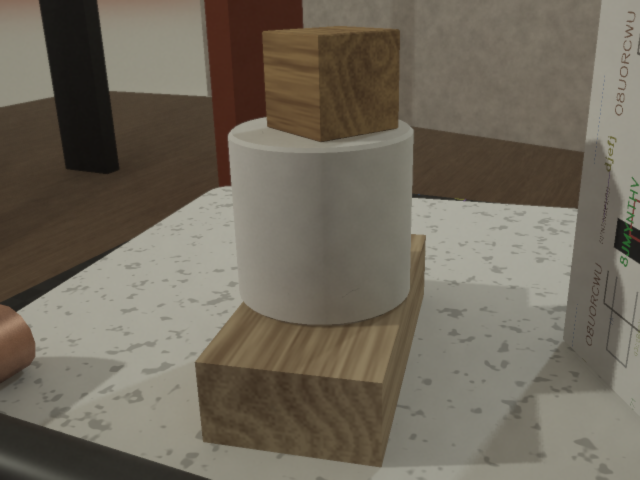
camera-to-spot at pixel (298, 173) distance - 0.207 m
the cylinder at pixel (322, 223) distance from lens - 0.212 m
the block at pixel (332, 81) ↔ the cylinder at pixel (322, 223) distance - 0.043 m
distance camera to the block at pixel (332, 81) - 0.207 m
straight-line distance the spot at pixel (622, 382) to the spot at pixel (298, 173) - 0.131 m
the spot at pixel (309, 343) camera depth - 0.215 m
